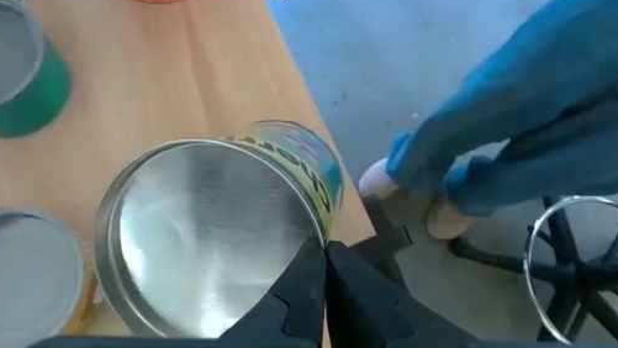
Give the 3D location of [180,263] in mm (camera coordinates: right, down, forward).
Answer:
(-40, 28, 121)

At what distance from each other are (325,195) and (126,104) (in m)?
0.152

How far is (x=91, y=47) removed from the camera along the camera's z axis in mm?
232

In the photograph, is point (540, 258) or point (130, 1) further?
point (540, 258)

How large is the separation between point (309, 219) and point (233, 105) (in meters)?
0.134

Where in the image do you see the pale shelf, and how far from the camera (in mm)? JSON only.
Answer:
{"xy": [243, 74], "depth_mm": 243}

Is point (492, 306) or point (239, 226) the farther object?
point (492, 306)

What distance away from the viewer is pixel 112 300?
4.42 inches

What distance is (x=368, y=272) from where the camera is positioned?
0.280ft

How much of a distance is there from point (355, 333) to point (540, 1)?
1768 mm

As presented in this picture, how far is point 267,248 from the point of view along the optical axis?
12.2 cm

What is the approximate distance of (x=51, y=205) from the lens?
20.0cm

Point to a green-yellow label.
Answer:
[312,170]

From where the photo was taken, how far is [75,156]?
0.690ft

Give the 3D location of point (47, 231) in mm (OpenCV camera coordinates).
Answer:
(-117, 26, 169)

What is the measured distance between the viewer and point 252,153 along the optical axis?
0.370ft

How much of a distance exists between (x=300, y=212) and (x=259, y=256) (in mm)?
19

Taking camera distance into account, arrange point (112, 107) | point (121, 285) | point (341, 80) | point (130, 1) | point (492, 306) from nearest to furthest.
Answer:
point (121, 285) < point (112, 107) < point (130, 1) < point (492, 306) < point (341, 80)

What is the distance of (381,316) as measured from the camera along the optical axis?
6.5 cm
